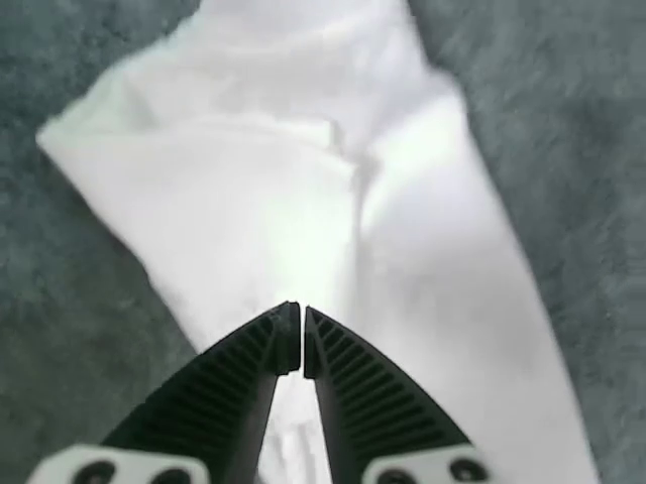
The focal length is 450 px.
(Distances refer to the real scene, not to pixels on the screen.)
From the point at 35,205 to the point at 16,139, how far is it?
2.4 centimetres

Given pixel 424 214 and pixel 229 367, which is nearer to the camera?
pixel 229 367

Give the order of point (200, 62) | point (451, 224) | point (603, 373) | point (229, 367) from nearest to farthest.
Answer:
point (229, 367)
point (200, 62)
point (451, 224)
point (603, 373)

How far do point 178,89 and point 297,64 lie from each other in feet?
0.136

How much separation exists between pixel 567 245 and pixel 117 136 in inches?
6.80

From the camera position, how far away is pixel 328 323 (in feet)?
0.408

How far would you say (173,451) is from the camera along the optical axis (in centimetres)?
7.7

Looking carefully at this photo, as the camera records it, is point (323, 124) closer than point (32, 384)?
Yes

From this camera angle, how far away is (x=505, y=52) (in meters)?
0.156

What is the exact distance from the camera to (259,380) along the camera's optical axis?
0.333ft

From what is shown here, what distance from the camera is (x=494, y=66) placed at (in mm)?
157

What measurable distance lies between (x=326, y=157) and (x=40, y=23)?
0.337 ft

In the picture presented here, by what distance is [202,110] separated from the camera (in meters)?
0.159

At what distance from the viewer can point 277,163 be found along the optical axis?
0.164m

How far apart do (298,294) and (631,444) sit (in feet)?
0.580

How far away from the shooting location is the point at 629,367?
0.199 metres

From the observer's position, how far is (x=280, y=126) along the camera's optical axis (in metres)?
0.161

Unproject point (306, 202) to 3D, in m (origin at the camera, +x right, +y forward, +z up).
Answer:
(-0.010, 0.166, 0.015)

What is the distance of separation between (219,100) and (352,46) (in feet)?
0.161

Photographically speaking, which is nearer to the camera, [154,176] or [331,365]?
[331,365]

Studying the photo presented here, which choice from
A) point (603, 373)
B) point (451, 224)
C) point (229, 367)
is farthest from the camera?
point (603, 373)

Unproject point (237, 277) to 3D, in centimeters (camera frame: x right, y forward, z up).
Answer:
(-3.6, 17.3, -1.3)

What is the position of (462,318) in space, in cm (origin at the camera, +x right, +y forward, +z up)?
(5.4, 18.7, -3.1)
